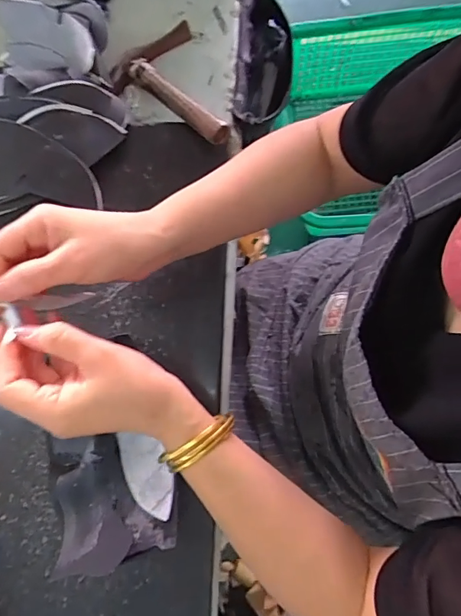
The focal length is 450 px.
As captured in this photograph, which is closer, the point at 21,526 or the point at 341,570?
the point at 341,570

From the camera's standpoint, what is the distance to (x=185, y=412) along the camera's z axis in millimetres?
298

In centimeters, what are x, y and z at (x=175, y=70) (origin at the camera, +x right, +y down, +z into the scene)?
(-6.2, -26.7, 50.8)

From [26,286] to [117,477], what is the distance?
0.198m

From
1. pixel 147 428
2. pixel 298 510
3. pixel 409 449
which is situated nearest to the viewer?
pixel 409 449

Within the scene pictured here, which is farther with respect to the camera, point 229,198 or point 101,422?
point 229,198

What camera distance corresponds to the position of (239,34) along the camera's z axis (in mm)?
545

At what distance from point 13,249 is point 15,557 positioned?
0.916 ft

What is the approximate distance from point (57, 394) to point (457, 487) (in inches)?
9.31

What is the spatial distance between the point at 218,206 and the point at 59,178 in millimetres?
194

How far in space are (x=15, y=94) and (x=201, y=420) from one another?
1.183ft

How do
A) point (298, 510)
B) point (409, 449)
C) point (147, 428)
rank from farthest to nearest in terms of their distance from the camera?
point (298, 510) > point (147, 428) > point (409, 449)

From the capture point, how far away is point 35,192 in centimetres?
44.3

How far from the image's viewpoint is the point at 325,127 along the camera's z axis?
0.393 metres

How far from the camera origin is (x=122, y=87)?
0.507m

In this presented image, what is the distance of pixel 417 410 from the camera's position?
274 millimetres

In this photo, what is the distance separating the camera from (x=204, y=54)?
20.91 inches

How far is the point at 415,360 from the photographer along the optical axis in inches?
11.34

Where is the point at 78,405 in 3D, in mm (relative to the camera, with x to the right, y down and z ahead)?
(-91, 58, 271)

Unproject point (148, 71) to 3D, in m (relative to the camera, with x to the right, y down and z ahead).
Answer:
(-0.090, -0.257, 0.492)

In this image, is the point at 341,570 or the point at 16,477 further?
the point at 16,477

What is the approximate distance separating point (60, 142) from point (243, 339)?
30.7cm

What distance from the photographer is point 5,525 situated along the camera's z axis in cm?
40.5
